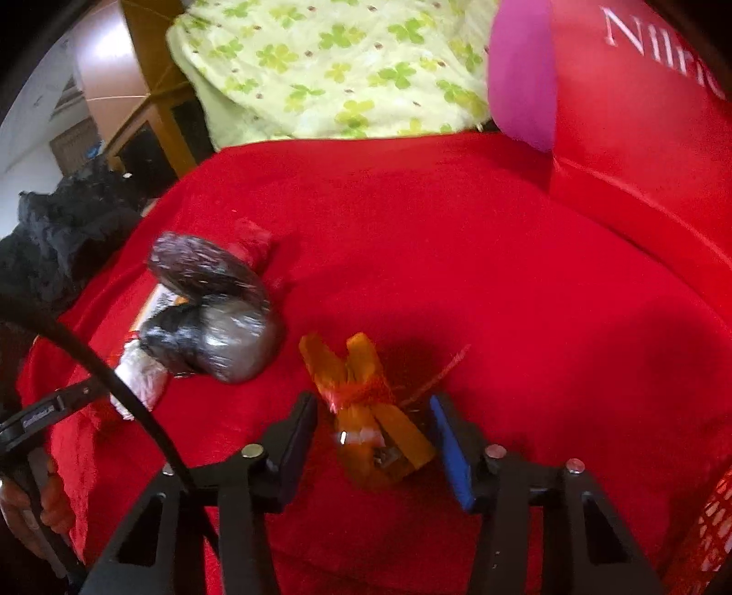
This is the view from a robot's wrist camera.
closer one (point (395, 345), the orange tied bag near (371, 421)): The orange tied bag near (371, 421).
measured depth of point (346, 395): 11.0 cm.
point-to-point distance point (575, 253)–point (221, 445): 26.0 cm.
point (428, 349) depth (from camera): 14.3 cm.
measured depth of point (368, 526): 9.5 cm.
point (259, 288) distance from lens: 16.3 cm.
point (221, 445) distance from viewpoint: 13.6 cm.
